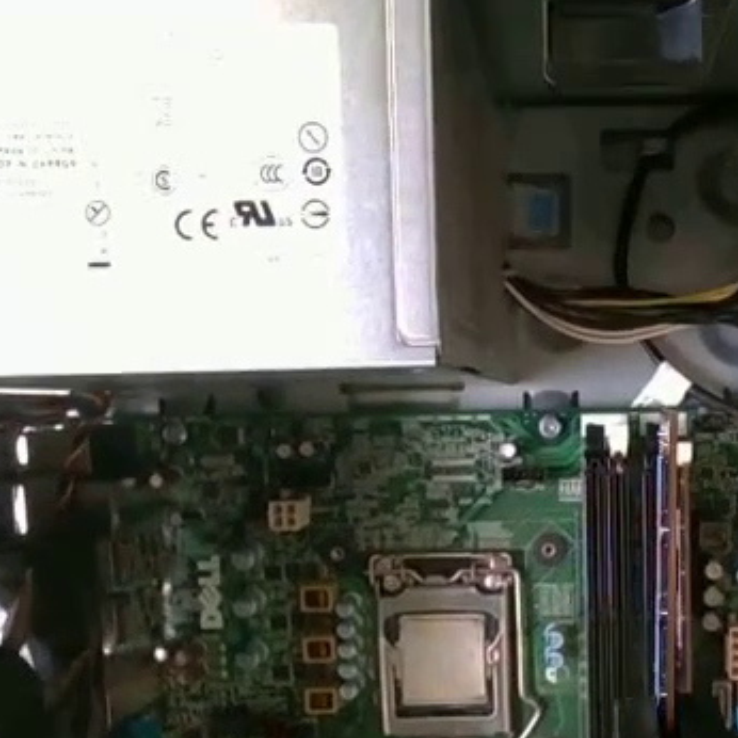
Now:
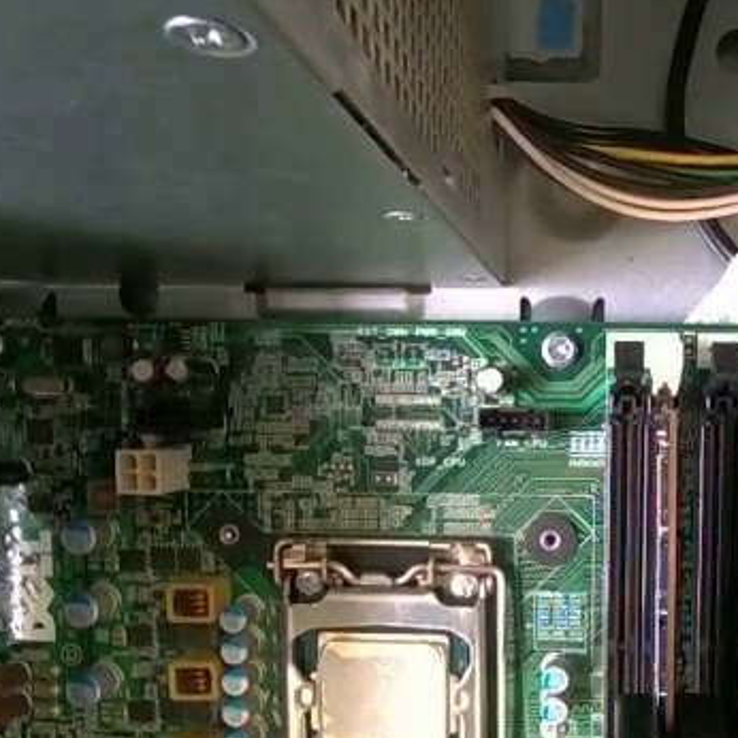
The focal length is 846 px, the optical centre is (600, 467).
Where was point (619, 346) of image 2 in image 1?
[589, 427]
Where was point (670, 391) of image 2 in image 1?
[622, 454]
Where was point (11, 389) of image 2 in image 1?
[191, 463]
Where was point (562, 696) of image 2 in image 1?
[559, 650]
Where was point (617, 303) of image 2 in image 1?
[587, 393]
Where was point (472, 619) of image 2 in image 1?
[499, 603]
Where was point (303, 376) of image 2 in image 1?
[384, 448]
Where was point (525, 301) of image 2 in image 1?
[527, 394]
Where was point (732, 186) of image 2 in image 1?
[658, 320]
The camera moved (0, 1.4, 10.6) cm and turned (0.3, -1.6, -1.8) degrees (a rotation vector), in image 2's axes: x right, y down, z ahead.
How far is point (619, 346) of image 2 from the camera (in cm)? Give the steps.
Same point in image 1: (589, 427)
Lens distortion: small
Without the rotation = (589, 427) rotated by (-0.3, 1.6, 1.8) degrees = (614, 431)
Parallax in y = 431 - 346 = 85 px
Pixels from centre = 431 - 467 = -36 px
Depth = (focal length × move down - pixels from centre × move ahead) / parallax = (846 × 1.4 - (-36) × 10.6) / 85 = (1184.4 - (-381.6)) / 85 = 1566 / 85 = 18.4 cm
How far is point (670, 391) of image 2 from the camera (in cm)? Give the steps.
Same point in image 1: (622, 454)
Lens distortion: small
Without the rotation = (622, 454) rotated by (-0.3, 1.6, 1.8) degrees = (646, 459)
Parallax in y = 459 - 391 = 68 px
Pixels from centre = 459 - 467 = -8 px
Depth = (focal length × move down - pixels from centre × move ahead) / parallax = (846 × 1.4 - (-8) × 10.6) / 68 = (1184.4 - (-84.8)) / 68 = 1269.2 / 68 = 18.7 cm
